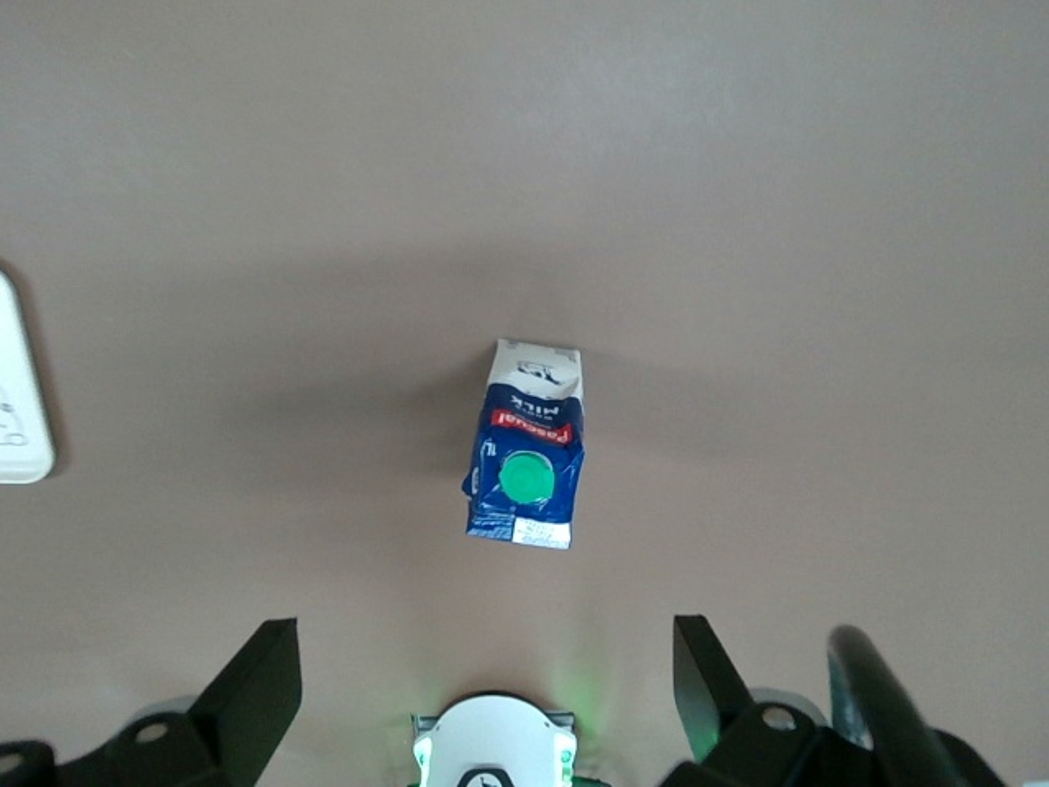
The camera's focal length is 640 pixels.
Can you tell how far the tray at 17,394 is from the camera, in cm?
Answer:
58.9
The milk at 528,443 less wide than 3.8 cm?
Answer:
No.
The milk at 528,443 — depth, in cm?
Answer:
40.9
